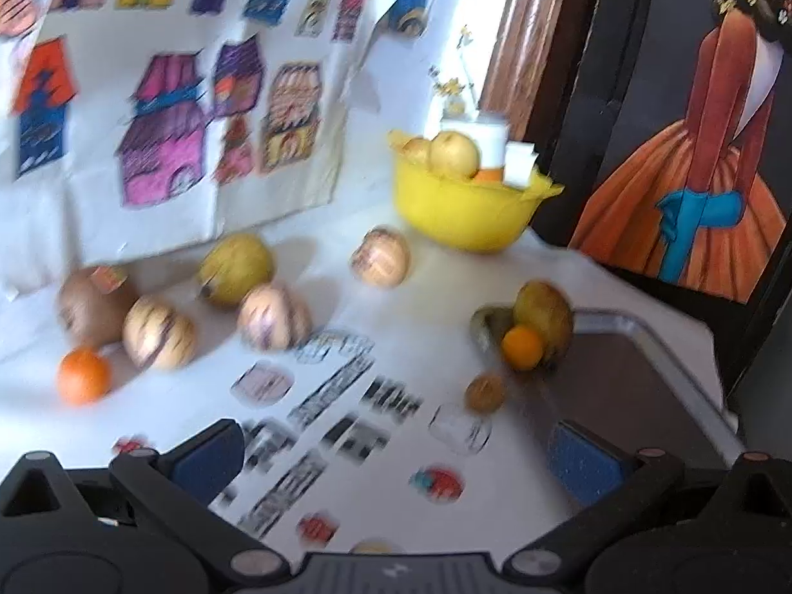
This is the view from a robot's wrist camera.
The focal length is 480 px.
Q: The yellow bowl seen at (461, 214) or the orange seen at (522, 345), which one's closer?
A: the orange
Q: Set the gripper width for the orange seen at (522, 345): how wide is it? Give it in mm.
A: 36mm
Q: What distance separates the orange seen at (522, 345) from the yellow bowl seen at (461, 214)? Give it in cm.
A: 19.5cm
